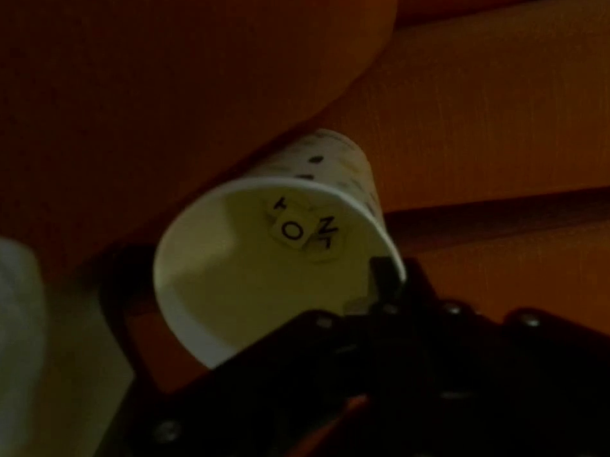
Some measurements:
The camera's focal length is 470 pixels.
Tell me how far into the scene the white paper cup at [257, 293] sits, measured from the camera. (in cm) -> roughly 21.3 cm
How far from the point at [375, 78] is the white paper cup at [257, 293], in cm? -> roughly 12.2 cm
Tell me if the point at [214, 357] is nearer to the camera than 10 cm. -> no
